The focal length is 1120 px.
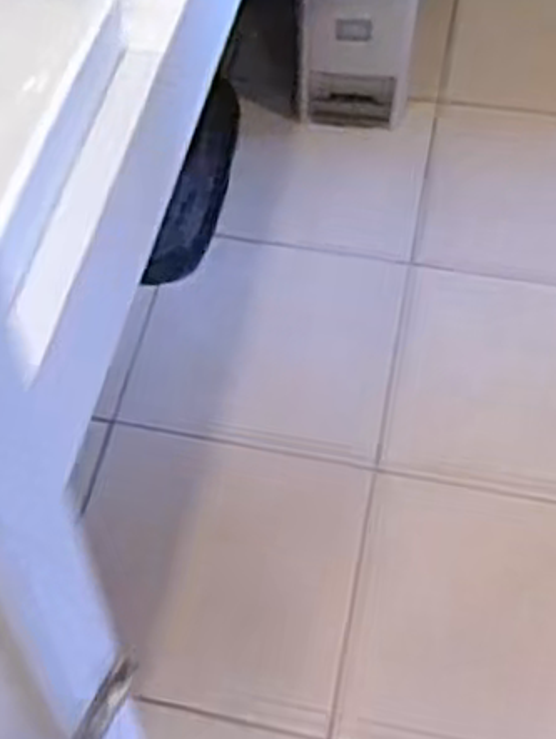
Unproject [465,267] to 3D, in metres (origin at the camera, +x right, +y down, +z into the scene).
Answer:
(0.307, -0.170, 1.884)

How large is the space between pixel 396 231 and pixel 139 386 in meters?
0.533

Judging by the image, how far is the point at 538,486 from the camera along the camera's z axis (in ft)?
5.419

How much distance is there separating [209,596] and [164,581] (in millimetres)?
71

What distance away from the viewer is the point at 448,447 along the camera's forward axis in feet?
5.534

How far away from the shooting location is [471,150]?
2043 mm

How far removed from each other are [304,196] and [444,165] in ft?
0.844

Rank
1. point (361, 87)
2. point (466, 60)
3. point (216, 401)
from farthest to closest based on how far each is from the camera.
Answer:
point (466, 60)
point (361, 87)
point (216, 401)

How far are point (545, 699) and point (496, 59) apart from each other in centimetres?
123.1

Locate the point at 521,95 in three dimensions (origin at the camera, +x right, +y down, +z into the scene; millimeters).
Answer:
(456, -517, 2139)

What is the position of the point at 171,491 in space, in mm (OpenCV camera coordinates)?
(-158, 178, 1645)

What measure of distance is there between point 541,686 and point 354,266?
0.738 meters

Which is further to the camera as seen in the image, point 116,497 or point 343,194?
point 343,194

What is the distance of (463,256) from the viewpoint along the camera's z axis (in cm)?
190.1

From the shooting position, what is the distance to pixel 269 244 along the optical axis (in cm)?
194.8

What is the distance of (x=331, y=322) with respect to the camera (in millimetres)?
1839

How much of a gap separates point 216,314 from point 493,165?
58.9 centimetres

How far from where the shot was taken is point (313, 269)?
1907 millimetres

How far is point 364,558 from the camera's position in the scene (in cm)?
157.7

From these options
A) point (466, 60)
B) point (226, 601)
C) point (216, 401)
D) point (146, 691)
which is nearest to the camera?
point (146, 691)

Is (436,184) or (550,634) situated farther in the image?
(436,184)

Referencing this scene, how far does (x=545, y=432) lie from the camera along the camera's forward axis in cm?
170.3

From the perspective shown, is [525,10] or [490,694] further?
[525,10]
